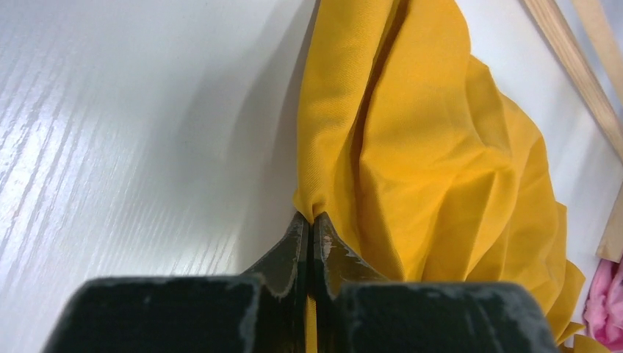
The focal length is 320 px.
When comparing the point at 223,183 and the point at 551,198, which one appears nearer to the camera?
the point at 223,183

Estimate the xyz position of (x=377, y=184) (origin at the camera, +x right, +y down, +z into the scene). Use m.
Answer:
(0.037, 0.004, 0.191)

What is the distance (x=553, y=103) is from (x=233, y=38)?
33.2 centimetres

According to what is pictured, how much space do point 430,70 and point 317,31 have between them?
3.29 inches

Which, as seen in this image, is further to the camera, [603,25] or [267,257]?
[603,25]

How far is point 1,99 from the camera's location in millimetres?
115

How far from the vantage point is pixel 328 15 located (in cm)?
16.5

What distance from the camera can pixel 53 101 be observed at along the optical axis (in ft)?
0.403

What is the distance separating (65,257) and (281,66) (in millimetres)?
132

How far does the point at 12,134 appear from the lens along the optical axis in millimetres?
118

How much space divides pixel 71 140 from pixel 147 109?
0.102 feet

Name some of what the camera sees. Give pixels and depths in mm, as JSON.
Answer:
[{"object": "white table", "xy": [110, 147], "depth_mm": 135}, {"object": "yellow skirt", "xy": [426, 147], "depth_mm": 203}]

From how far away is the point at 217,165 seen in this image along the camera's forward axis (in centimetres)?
15.9

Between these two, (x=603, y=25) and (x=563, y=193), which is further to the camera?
(x=563, y=193)

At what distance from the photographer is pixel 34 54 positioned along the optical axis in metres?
0.118

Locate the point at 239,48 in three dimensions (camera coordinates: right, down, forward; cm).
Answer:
(-3.8, -6.4, 15.6)

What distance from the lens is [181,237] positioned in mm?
156

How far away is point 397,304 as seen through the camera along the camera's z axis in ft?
0.104
